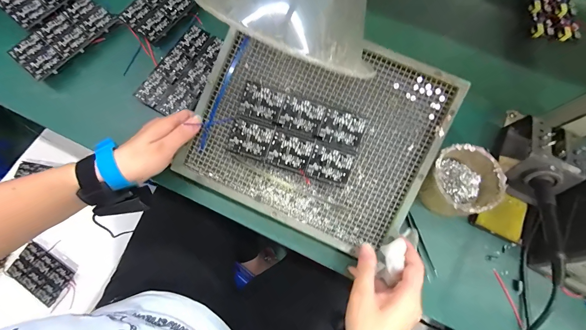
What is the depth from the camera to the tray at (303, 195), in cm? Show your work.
Edge pixels: (209, 74), (428, 172)
True size parallel to the image plane: about 30.5 cm
Apparent size = sqrt((428 - 209)^2 + (172 - 74)^2) = 240 px
Focal length: about 260 px
Distance = focal length * true size / apparent size = 260 * 30.5 / 240 = 33.0 cm
